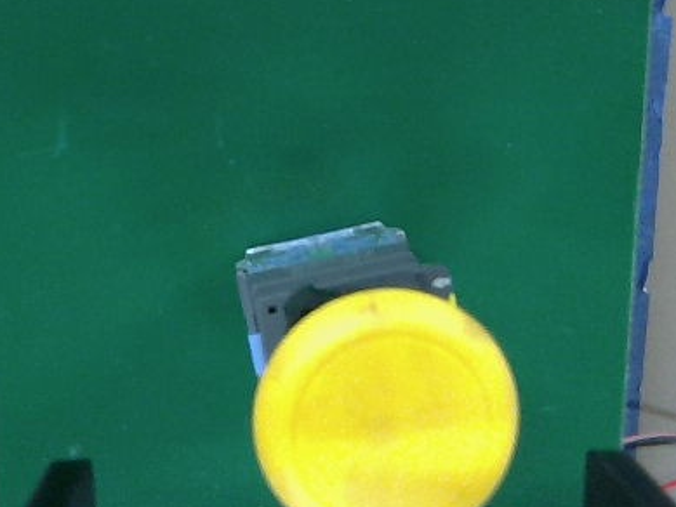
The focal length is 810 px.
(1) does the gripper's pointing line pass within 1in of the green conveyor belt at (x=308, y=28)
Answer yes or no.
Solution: No
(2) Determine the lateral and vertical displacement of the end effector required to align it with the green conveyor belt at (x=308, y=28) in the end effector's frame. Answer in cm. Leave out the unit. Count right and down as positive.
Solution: (-0.4, -8.9)
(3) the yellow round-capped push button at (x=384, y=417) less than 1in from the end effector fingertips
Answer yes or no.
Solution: No
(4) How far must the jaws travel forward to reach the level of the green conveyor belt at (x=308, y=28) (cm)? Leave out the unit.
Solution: 2.7
